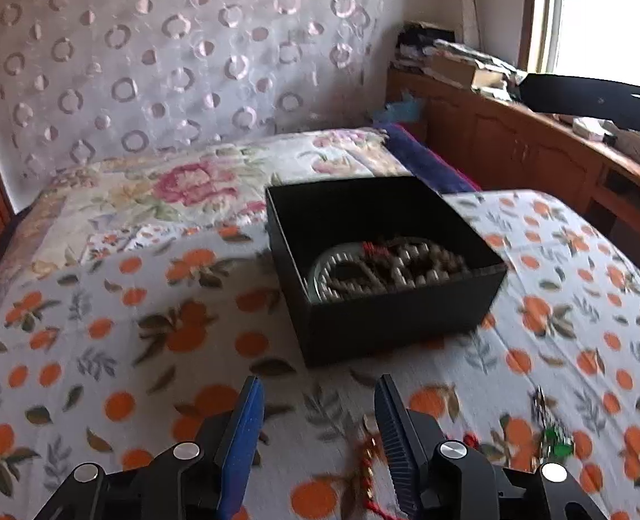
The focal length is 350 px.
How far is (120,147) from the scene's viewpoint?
1695 mm

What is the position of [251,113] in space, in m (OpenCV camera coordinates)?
(-0.404, -0.879, 1.915)

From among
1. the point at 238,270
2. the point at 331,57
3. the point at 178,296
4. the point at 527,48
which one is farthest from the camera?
the point at 331,57

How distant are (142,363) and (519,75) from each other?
2.037 meters

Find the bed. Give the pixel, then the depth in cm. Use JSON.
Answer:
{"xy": [231, 343], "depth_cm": 20.9}

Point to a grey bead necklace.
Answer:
(377, 273)

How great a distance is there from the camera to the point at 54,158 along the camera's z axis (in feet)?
4.988

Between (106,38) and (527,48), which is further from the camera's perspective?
(527,48)

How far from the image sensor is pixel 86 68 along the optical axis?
1.342m

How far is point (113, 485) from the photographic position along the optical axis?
5.8 cm

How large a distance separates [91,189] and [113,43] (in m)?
1.061

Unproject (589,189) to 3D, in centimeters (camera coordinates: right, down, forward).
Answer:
(102.4, -30.3, 101.6)

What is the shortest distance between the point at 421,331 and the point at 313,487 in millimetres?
111

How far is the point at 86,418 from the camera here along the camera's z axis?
157 millimetres

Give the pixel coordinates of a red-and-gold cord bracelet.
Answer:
(369, 474)

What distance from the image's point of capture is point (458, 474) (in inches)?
2.49

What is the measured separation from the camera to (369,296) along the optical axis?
166 millimetres

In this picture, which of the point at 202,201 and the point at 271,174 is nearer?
the point at 202,201

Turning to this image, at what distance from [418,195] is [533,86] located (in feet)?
0.523

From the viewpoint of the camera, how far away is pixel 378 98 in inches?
82.90
